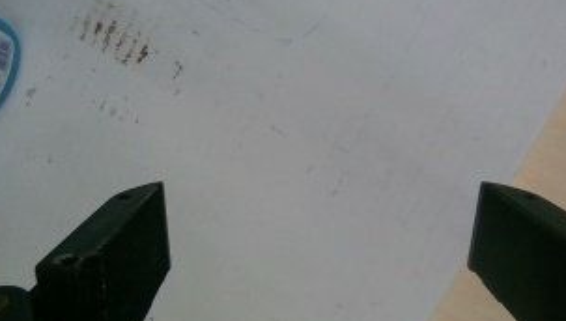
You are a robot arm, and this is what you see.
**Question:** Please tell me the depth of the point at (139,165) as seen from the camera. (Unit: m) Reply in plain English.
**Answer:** 0.338 metres or so.

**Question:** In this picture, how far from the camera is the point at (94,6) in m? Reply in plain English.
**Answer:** It's roughly 0.347 metres from the lens.

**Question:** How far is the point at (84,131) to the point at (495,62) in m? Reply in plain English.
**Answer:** Roughly 0.340 metres.

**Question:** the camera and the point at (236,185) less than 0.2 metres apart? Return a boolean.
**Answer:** false

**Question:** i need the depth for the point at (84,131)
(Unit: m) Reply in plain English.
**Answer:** The point at (84,131) sits about 0.343 metres away.

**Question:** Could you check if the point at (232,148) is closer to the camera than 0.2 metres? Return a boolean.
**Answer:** false

